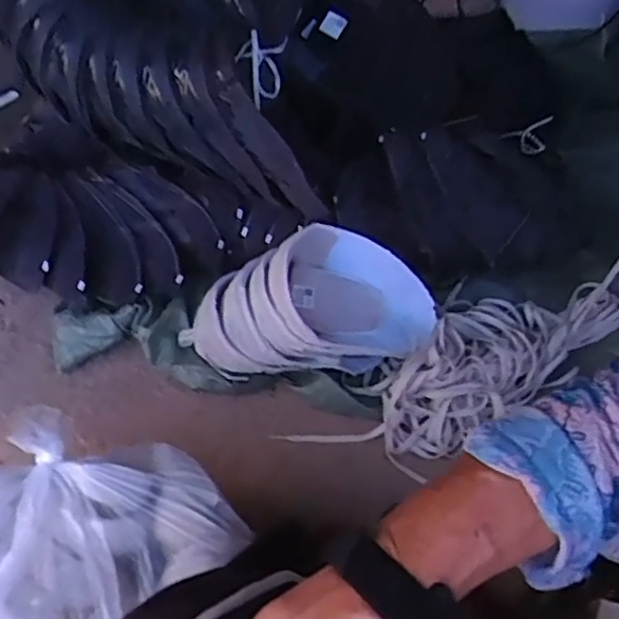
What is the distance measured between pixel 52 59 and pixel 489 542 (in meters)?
0.642

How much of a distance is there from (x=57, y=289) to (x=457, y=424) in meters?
0.488

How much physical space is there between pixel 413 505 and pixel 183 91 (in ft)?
1.659

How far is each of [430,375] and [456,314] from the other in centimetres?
13.4

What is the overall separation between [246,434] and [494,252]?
368mm

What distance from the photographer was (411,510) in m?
0.309

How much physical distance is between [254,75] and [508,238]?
351mm

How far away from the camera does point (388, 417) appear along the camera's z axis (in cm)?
75.5

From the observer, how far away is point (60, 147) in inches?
32.48

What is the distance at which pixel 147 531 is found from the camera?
0.518 m

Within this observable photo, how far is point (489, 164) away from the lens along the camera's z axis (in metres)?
0.744

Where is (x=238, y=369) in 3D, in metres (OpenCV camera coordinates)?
(-0.081, 0.068, 0.750)

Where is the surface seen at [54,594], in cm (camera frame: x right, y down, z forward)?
(-19.4, 21.6, 50.1)

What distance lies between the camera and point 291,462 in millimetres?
736

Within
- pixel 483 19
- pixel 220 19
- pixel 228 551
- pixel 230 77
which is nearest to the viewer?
pixel 228 551

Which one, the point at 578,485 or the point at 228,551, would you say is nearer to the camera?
the point at 578,485

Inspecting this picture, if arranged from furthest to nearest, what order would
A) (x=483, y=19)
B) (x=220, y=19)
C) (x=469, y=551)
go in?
(x=483, y=19)
(x=220, y=19)
(x=469, y=551)

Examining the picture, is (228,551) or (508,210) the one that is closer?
(228,551)

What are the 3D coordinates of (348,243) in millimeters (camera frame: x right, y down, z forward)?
(43, -74, 739)

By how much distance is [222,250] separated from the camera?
0.797 m

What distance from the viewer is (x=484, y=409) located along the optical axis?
72.9 centimetres

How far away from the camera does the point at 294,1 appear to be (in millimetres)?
804

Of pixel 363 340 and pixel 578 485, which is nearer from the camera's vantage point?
pixel 578 485
